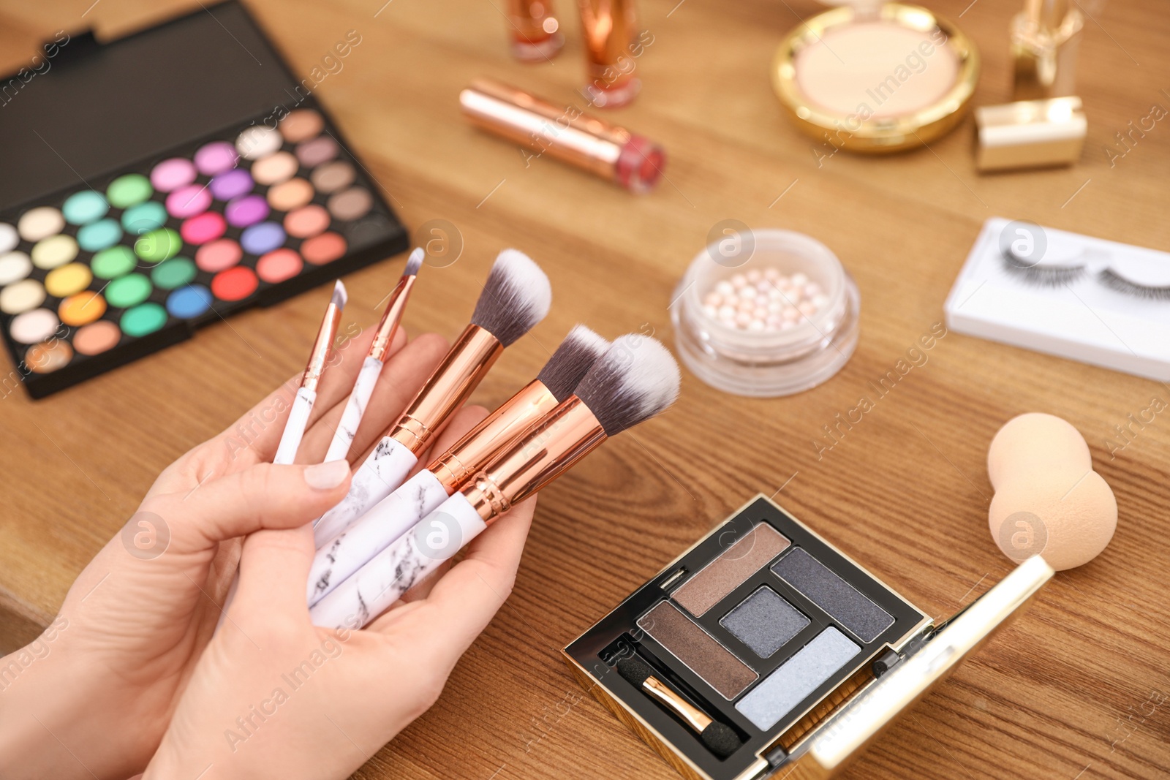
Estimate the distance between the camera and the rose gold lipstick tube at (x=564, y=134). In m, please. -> ~0.655 meters
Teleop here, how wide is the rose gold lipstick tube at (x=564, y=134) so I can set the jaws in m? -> ~0.022 meters
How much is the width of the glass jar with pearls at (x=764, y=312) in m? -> ~0.069 meters
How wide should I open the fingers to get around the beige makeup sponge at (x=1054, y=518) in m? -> ~0.041 meters
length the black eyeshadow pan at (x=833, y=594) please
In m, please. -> ~0.040 meters
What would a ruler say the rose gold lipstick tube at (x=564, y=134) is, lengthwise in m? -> ~0.090 meters
